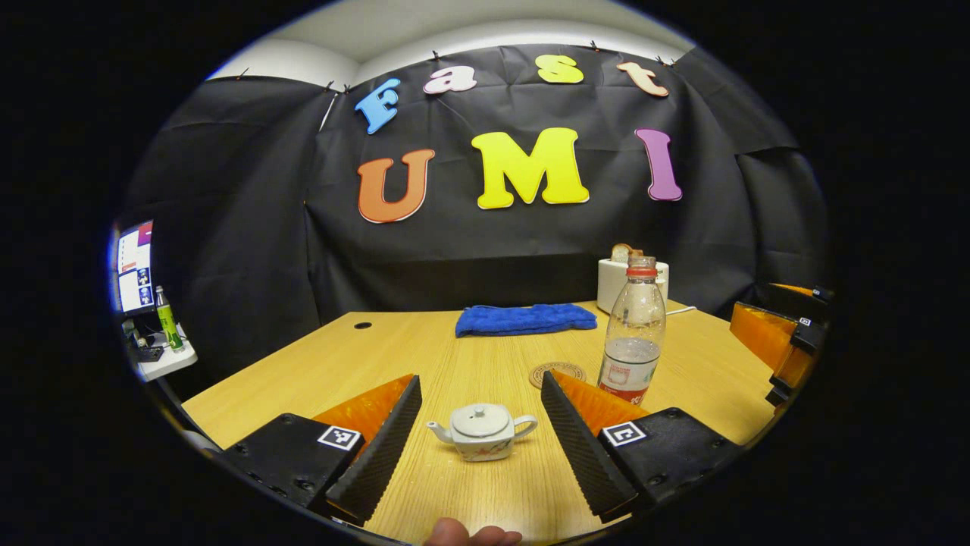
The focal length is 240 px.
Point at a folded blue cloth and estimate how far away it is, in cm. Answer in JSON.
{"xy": [525, 318], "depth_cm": 56.1}
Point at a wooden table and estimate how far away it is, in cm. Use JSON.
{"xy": [455, 364], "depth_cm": 40.5}
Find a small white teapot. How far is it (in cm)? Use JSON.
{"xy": [483, 431], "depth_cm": 16.2}
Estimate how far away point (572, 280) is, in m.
0.681
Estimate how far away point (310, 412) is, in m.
0.217
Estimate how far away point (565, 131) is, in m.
0.620
